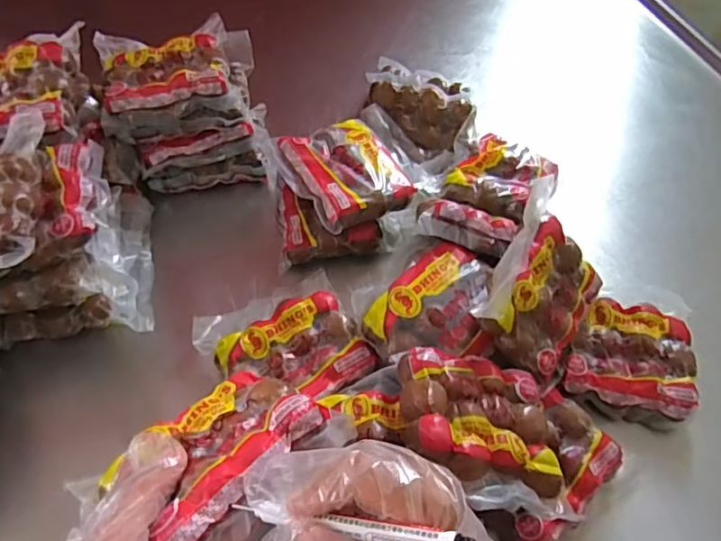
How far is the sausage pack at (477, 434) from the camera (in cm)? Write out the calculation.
Edge pixels: (401, 353), (578, 518)
Real span ≈ 17.7 cm
Span in the image = √((578 - 401)² + (518 - 353)²) = 242 px
Focal length ≈ 560 px
Distance = focal length · real span / span in the image = 560 · 17.7 / 242 = 41.0 cm
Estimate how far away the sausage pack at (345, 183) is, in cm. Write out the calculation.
Edge pixels: (283, 136), (348, 228)
Real span ≈ 11.7 cm
Span in the image = √((348 - 283)² + (228 - 136)²) = 113 px
Distance = focal length · real span / span in the image = 560 · 11.7 / 113 = 58.0 cm
